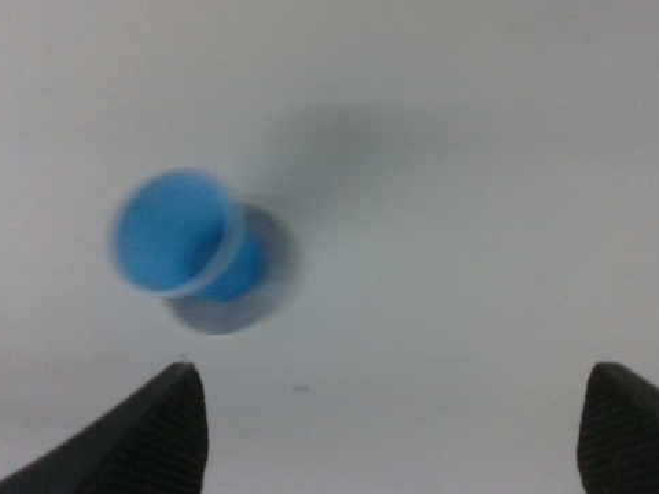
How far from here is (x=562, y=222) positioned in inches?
14.32

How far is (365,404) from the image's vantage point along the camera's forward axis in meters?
0.358

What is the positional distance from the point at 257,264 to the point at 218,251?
1.09 inches

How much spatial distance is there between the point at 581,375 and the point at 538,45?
0.212 m

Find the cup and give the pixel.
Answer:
(176, 244)

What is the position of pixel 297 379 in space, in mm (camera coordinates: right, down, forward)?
(-19, 79, 372)

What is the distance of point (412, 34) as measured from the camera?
0.429 m

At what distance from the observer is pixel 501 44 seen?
409 millimetres

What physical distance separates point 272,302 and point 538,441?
0.175 meters

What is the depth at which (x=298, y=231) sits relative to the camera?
15.83 inches

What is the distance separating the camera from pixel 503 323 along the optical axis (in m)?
0.354

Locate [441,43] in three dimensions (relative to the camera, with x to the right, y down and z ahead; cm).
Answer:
(7.6, -13.8, 42.1)

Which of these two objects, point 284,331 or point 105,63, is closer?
point 284,331

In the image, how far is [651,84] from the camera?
0.377 metres

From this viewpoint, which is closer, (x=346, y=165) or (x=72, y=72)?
(x=346, y=165)

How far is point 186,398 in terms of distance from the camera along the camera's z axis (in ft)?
0.352

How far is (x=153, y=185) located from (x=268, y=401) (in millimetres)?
143

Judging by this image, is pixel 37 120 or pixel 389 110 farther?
pixel 37 120

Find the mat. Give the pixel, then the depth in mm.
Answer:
(225, 310), 397 mm
